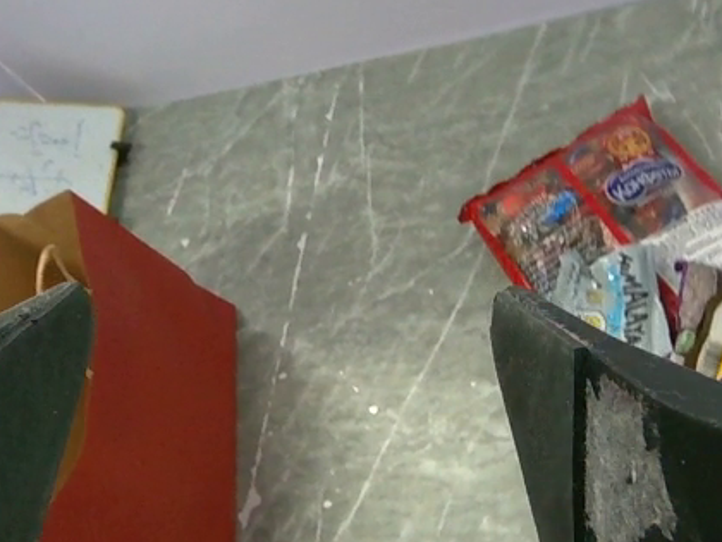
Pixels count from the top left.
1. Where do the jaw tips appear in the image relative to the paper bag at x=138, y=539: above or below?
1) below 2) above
2) above
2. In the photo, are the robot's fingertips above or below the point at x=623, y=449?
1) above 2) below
1) above
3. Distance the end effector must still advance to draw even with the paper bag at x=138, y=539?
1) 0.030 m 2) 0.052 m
2) 0.052 m
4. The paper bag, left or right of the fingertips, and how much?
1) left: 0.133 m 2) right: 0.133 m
1) left: 0.133 m
